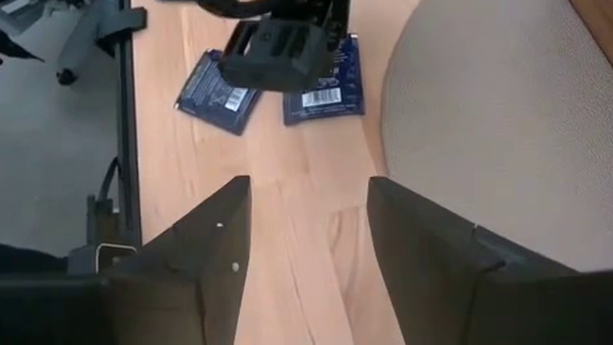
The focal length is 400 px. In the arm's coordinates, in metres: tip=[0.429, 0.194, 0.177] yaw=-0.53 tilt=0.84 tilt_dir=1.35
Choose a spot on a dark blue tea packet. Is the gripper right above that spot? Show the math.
Dark blue tea packet: pixel (218, 103)
Spot straight below the gripper: (379, 261)
Offset right in the image ≈ -0.124 m
Offset up in the image ≈ 0.134 m
Image right, in the arm's axes = (cos(yaw), sin(yaw)) = (cos(-0.53), sin(-0.53)) = (0.863, -0.506)
Image up, in the arm's axes = (-sin(yaw), cos(yaw)) = (0.506, 0.863)
Move = offset right * image right + offset up * image up = -0.124 * (0.863, -0.506) + 0.134 * (0.506, 0.863) = (-0.039, 0.178) m
Goal = tip + move = (0.429, 0.194) + (-0.039, 0.178) = (0.390, 0.372) m
Length of the move = sqrt((-0.039)^2 + 0.178^2) = 0.182 m
Lined up (within 0.02 m)? 0.182 >= 0.02, so no
